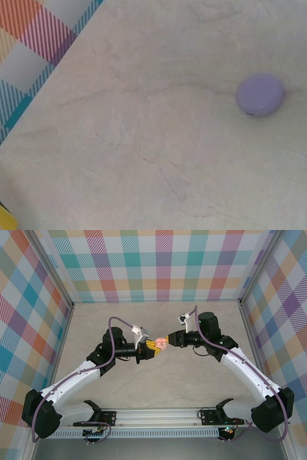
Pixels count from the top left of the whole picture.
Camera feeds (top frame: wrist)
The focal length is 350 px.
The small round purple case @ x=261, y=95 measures 4.9 centimeters across.
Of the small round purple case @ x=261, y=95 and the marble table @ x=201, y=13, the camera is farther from the marble table.
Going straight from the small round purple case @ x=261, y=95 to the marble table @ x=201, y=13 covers 19.6 centimeters.
